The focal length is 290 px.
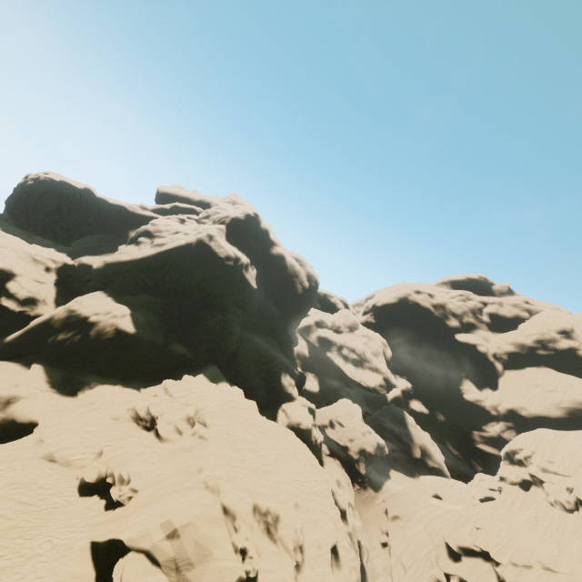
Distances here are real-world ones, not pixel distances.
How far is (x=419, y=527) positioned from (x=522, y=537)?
13452 millimetres

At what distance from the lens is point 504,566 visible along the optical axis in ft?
111

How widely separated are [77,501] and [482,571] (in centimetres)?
4435

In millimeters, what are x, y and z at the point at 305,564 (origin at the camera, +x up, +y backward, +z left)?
(-22655, -24125, -1169)

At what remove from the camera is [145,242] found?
4947 cm

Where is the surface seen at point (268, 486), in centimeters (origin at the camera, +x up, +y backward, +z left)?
(-1826, -2711, 208)

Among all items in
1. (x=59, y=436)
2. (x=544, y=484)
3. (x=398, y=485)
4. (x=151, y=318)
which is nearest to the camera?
(x=59, y=436)

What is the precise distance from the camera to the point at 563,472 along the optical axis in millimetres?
45438

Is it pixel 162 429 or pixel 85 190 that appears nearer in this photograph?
pixel 162 429

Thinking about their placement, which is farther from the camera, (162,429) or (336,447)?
(336,447)

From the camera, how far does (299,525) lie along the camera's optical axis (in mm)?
25875

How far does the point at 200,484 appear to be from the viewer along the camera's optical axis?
2148 cm

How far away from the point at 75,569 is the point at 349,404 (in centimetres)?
6333

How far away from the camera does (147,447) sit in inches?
949

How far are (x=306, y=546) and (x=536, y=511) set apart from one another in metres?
40.9

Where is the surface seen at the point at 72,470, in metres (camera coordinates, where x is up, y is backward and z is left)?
(-13.14, -21.30, 16.01)

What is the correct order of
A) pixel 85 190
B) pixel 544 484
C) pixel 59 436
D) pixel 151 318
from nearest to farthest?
1. pixel 59 436
2. pixel 151 318
3. pixel 544 484
4. pixel 85 190

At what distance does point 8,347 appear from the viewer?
31781 millimetres

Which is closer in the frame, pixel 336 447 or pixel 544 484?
pixel 544 484

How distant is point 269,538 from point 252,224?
5448 cm

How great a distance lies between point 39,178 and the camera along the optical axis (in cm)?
5416

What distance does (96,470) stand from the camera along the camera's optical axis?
21281mm

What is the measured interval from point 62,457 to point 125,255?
101 ft
